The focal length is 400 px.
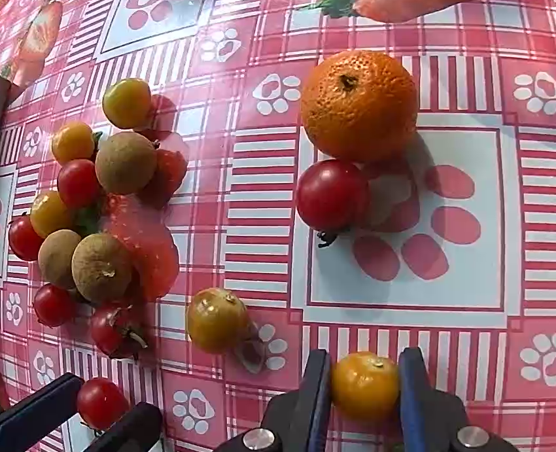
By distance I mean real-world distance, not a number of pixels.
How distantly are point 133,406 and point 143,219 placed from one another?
0.225 feet

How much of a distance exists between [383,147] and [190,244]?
0.07m

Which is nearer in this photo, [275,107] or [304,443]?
[304,443]

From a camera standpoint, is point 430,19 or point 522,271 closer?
point 522,271

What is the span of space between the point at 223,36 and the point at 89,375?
14.3 centimetres

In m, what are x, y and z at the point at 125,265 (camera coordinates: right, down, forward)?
(-0.052, 0.012, 0.130)

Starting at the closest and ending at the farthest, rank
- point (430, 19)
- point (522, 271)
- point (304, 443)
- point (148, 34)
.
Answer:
point (304, 443) < point (522, 271) < point (430, 19) < point (148, 34)

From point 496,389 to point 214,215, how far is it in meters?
0.10

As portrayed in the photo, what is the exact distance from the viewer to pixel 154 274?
0.453 feet

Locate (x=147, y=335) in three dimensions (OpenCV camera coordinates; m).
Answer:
(-0.048, 0.037, 0.135)

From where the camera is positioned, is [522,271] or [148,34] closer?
[522,271]

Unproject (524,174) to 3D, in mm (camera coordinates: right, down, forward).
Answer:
(75, -18, 108)

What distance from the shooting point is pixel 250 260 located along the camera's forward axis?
0.13 meters

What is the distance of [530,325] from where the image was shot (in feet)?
0.32

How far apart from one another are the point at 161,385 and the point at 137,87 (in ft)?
0.36

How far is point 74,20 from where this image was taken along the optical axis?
0.19 metres

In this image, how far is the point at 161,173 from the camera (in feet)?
0.48

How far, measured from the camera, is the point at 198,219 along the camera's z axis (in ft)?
0.45

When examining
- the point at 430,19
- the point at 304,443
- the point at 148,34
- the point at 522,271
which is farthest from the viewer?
the point at 148,34

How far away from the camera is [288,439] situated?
0.08 m

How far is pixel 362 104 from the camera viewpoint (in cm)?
10.4

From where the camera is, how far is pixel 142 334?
5.32 inches

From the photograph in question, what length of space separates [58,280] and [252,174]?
0.09m
